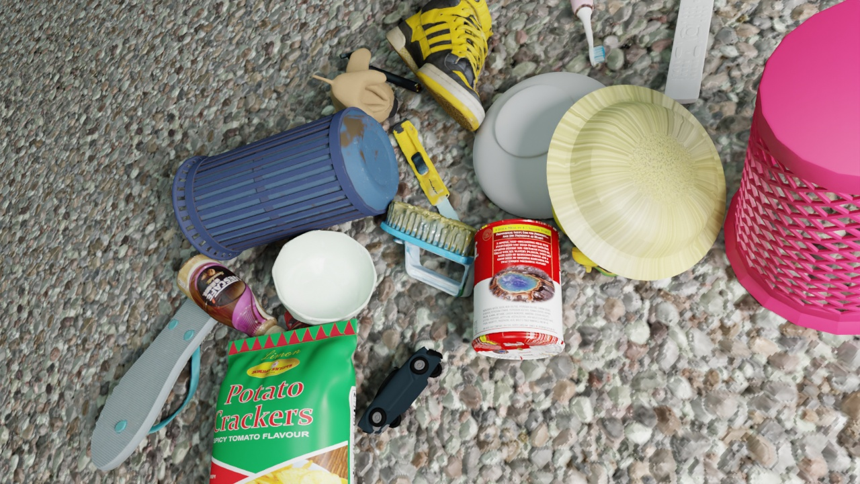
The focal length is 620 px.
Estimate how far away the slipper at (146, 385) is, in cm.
81.5
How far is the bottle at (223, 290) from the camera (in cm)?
77.5
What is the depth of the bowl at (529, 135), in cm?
66.9
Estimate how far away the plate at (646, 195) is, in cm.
55.0
